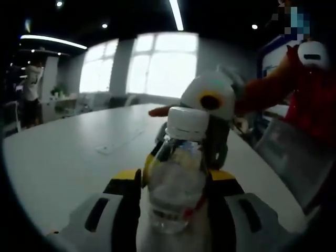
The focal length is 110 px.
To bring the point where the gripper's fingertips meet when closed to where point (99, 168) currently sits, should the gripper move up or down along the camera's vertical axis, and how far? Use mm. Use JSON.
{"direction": "down", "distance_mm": 62}

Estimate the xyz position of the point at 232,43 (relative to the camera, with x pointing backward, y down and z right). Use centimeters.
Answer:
(-192.4, -197.1, 147.7)

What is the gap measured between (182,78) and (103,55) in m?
2.789

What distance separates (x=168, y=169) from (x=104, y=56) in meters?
4.018

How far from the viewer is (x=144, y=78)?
2617 mm

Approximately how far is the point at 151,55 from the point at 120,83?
112.6 cm

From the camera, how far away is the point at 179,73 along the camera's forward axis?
2.435 metres

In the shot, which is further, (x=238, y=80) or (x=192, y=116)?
(x=238, y=80)

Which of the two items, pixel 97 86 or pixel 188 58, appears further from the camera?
pixel 97 86

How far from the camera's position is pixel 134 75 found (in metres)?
2.640

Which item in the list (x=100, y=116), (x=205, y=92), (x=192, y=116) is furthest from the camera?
(x=100, y=116)

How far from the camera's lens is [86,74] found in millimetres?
2873

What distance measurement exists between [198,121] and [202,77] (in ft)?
0.218

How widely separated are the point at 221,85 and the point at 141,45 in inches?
127.63

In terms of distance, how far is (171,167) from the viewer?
80mm

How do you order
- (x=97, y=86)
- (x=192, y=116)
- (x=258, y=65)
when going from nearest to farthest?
1. (x=192, y=116)
2. (x=258, y=65)
3. (x=97, y=86)

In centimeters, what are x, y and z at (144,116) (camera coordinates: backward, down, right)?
(-92.9, -6.3, -23.7)

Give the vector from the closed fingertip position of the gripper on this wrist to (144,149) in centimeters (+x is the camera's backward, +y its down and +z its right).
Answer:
(-23.9, 4.0, -9.2)

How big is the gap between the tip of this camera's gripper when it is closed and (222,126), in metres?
0.091

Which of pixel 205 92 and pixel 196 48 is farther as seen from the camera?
pixel 196 48

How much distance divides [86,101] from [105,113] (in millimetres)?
1930

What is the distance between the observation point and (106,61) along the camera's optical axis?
265.5 cm

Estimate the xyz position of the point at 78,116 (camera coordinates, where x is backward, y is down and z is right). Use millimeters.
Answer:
(-627, -57, -720)

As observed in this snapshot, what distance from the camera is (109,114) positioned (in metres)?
0.800

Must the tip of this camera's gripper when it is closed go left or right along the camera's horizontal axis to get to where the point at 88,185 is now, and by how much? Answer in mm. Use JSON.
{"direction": "left", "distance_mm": 173}

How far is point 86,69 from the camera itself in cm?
282.8

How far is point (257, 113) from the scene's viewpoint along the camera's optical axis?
184.6 centimetres
